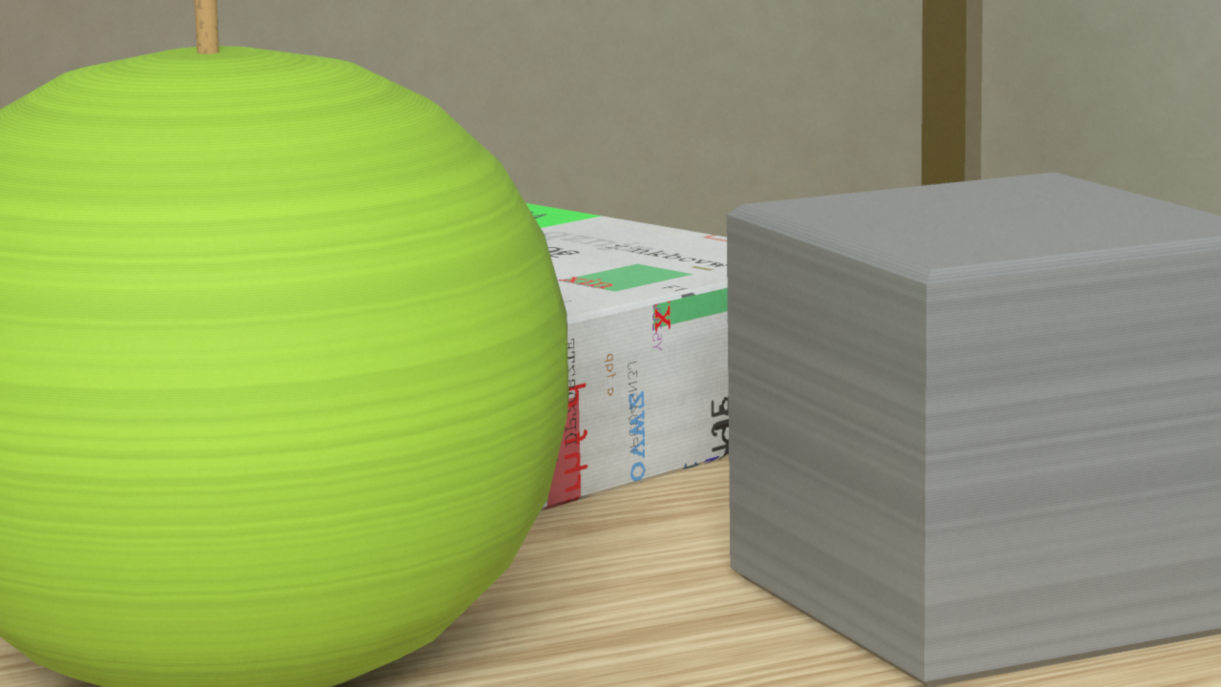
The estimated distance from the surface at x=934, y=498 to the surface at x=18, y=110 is 11.1 cm.
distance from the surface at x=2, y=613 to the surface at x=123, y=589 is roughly 1.9 cm
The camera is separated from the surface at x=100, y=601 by 30.4 cm.
